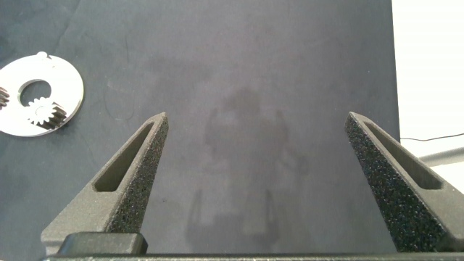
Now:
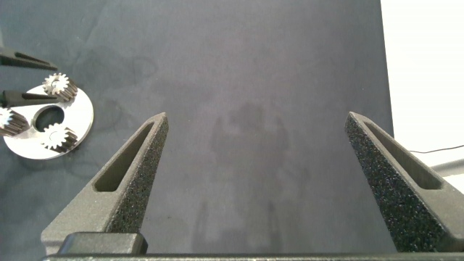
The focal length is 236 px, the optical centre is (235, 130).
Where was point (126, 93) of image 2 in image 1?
[118, 70]
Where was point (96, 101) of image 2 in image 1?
[86, 76]
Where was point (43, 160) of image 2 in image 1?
[29, 137]
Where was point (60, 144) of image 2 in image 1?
[47, 120]
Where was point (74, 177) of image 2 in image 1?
[63, 157]
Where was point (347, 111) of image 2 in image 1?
[352, 94]
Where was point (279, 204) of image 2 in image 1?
[279, 189]
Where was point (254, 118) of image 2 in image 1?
[255, 99]
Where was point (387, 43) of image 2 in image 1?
[396, 24]
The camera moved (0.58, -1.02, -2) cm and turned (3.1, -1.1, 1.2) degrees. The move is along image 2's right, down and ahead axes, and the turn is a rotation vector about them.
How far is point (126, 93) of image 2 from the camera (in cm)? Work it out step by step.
Match in image 1: (118, 70)
Lens distortion: small
Corrected for the turn = (118, 70) rotated by (-3.1, 1.1, -1.2) degrees = (124, 86)
Disparity in y = 86 - 93 = -7 px, too small to triangulate
Depth: about 42.1 cm
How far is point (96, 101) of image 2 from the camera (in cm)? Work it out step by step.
Match in image 1: (86, 76)
Lens distortion: small
Corrected for the turn = (86, 76) rotated by (-3.1, 1.1, -1.2) degrees = (93, 93)
Disparity in y = 93 - 101 = -8 px, too small to triangulate
Depth: about 41.4 cm
